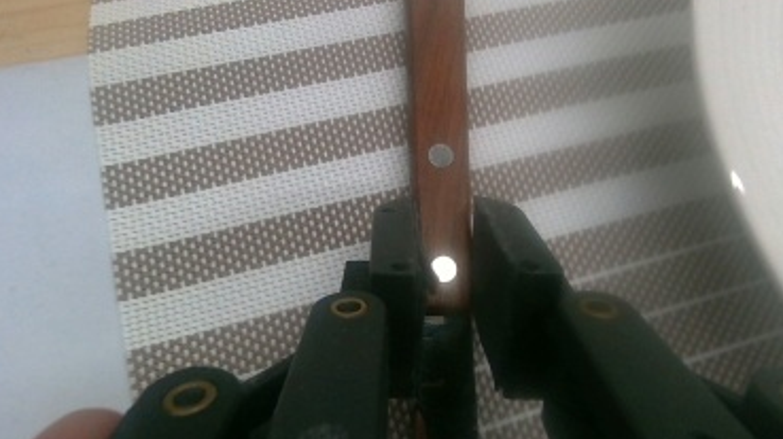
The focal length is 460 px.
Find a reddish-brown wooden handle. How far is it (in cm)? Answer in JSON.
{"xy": [438, 109], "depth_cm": 10.1}
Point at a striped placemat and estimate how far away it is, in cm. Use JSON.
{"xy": [249, 75], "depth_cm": 12.3}
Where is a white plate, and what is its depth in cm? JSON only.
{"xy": [769, 20], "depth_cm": 10.4}
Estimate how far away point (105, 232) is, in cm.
10.9
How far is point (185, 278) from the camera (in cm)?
10.7
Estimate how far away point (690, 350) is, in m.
0.110
